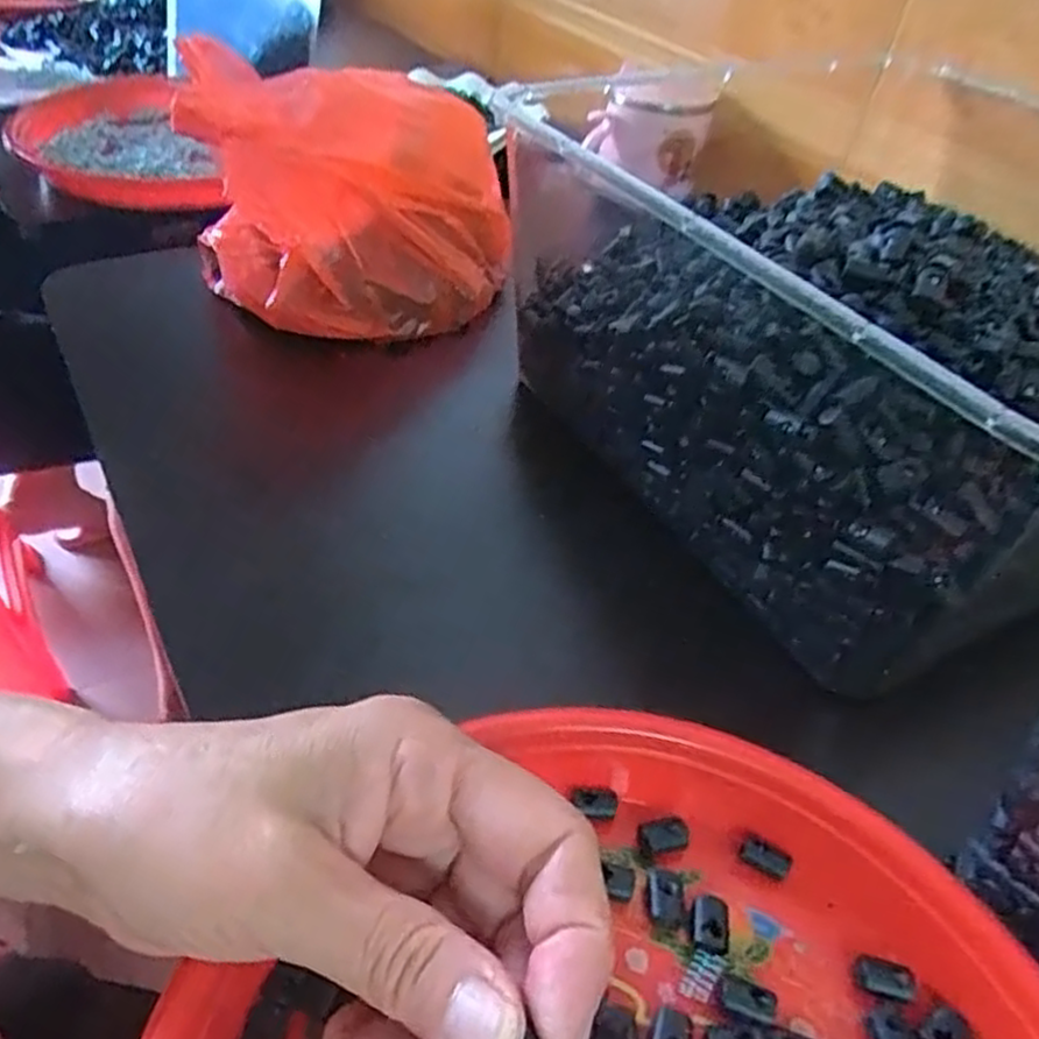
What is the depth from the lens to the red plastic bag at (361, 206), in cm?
47.3
